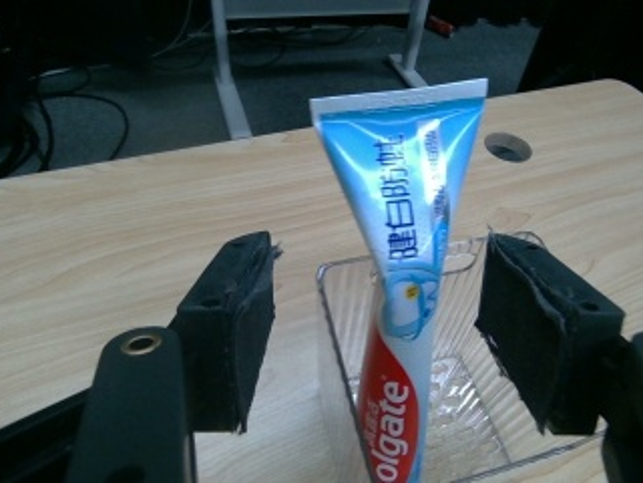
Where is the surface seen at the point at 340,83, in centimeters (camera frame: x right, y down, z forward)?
(7.6, -61.9, 170.9)

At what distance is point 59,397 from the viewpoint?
25.7 cm

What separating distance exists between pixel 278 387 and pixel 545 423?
0.211 metres

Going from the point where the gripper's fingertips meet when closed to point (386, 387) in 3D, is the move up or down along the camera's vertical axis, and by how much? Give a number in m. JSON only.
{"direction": "down", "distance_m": 0.048}

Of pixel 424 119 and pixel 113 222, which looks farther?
pixel 113 222

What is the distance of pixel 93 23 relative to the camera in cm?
144.7

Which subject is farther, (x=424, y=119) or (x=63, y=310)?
(x=63, y=310)

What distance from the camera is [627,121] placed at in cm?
48.8

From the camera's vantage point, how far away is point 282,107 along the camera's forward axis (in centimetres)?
157.3

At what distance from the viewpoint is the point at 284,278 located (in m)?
0.321

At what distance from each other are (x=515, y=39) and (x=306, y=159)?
2.198m

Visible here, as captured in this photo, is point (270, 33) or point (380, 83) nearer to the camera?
point (380, 83)

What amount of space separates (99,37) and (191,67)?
1.104 ft

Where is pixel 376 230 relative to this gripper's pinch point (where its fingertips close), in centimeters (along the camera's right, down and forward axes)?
(0.5, -1.1, 3.1)

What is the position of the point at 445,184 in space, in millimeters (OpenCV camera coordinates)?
(41, -19, 145)

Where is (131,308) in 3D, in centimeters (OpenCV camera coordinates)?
(-12.8, 4.5, 29.7)

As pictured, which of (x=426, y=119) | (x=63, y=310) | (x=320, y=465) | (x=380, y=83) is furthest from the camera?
(x=380, y=83)

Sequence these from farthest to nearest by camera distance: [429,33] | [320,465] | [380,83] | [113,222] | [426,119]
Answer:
[429,33]
[380,83]
[113,222]
[320,465]
[426,119]

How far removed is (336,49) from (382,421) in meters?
1.936

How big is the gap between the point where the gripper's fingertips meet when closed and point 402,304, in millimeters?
41

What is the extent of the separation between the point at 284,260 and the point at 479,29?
2.284 m

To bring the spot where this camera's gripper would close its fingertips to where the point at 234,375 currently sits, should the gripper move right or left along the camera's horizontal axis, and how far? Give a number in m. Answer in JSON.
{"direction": "left", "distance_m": 0.028}

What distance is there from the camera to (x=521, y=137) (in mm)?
454

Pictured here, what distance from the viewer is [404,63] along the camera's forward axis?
5.827ft

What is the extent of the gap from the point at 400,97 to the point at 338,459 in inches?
7.01

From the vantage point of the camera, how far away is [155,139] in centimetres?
142.4

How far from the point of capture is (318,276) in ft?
0.589
